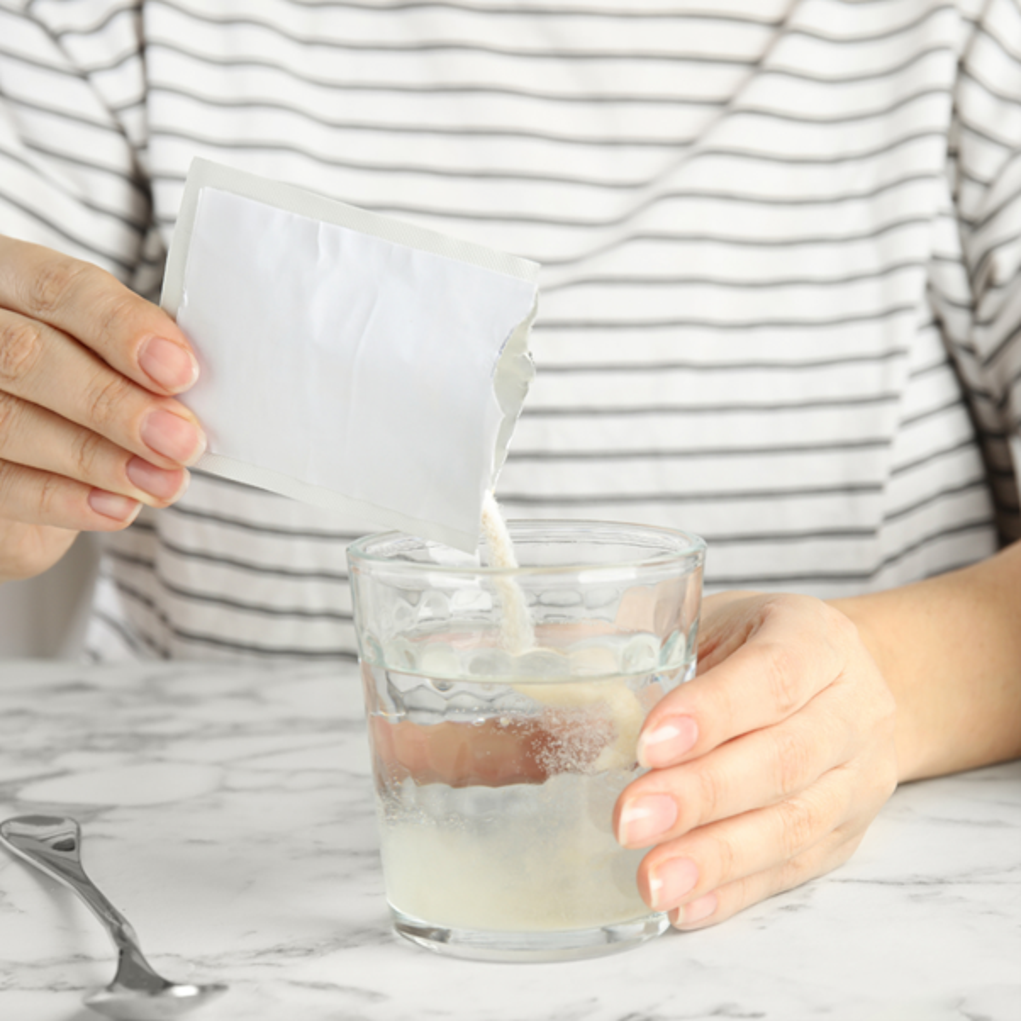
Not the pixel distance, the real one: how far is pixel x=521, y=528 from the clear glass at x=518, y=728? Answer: 7.3 cm
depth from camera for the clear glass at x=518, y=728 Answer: 40.7 cm
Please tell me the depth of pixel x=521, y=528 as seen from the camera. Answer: 46.5 cm
